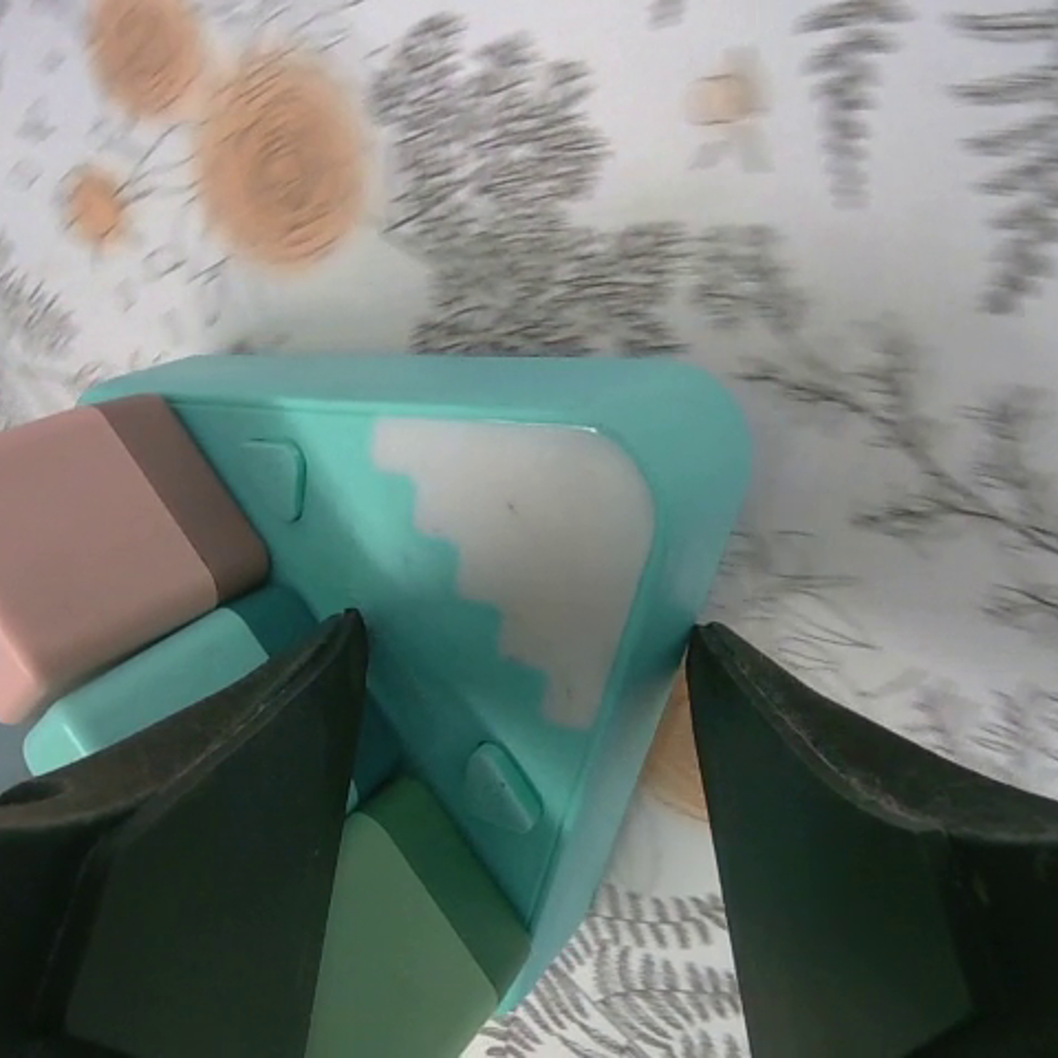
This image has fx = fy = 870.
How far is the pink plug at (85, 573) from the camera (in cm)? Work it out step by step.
Actual size: about 4.1 cm
Edges: (3, 433), (132, 654)
Apparent size = sqrt((132 - 3)^2 + (654 - 433)^2) = 256 px
Depth = focal length * actual size / apparent size = 870 * 4.1 / 256 = 13.9 cm
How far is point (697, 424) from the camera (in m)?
0.128
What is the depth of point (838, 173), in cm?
13.9
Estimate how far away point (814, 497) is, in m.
0.154
